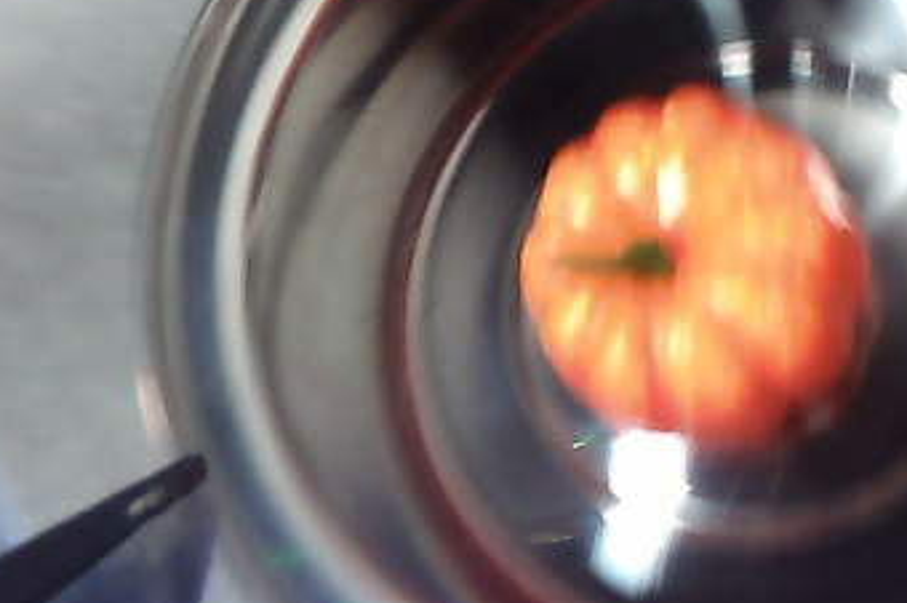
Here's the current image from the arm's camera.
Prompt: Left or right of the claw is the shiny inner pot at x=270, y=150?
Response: left

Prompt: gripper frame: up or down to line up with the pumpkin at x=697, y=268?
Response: down

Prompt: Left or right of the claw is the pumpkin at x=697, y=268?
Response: right

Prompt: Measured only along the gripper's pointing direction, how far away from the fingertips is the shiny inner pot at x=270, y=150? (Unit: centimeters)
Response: 15

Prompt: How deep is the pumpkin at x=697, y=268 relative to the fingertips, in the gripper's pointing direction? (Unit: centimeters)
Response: 12

